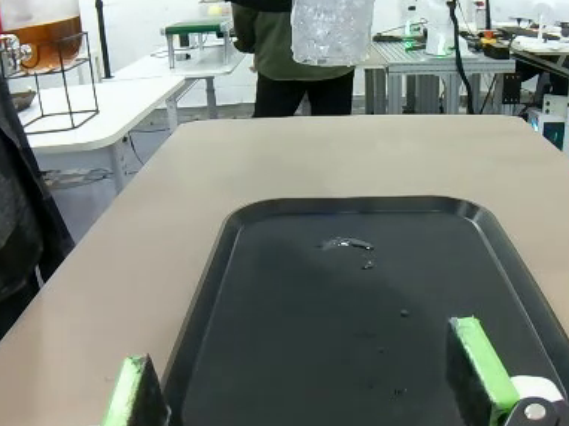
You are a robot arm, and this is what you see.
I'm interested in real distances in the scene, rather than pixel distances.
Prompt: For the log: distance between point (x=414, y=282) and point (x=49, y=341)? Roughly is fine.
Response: 29 cm.

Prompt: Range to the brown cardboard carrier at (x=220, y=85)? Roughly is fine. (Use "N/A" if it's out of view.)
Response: N/A

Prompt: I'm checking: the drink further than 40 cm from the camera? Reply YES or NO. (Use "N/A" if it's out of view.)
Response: YES.

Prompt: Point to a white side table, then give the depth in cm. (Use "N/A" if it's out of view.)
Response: (x=110, y=107), 106 cm

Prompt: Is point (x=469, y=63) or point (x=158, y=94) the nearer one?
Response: Point (x=158, y=94).

